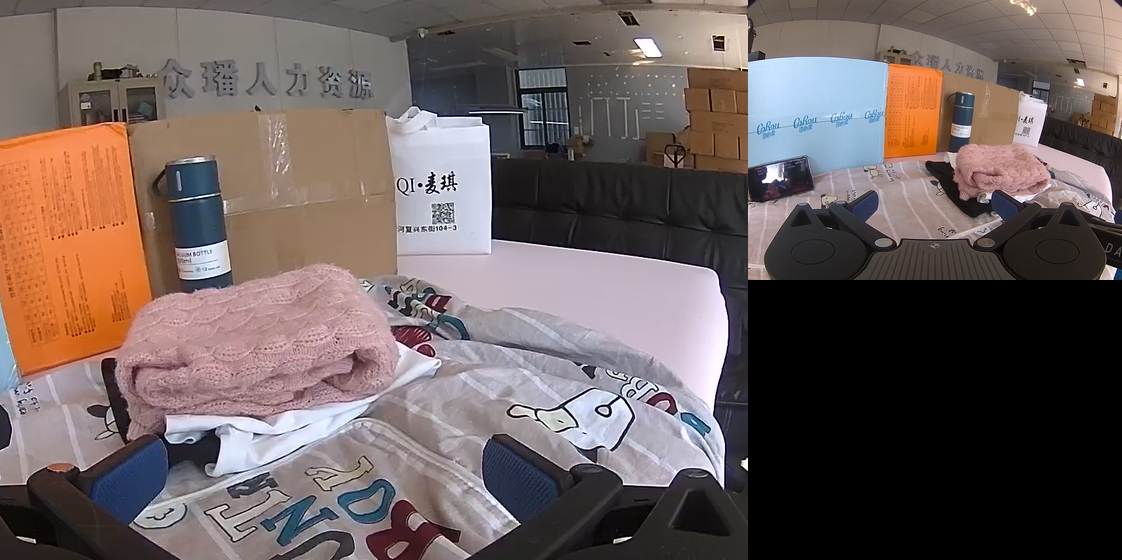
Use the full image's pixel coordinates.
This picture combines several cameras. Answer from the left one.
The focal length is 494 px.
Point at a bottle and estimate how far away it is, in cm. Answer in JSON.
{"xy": [196, 225], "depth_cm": 56.1}
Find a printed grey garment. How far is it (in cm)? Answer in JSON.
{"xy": [504, 408], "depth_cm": 30.5}
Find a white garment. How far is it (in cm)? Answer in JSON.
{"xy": [299, 430], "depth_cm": 34.4}
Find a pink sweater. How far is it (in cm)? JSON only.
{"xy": [259, 336], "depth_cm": 33.2}
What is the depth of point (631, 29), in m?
4.159
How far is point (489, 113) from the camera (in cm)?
601.4
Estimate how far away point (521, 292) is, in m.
0.653
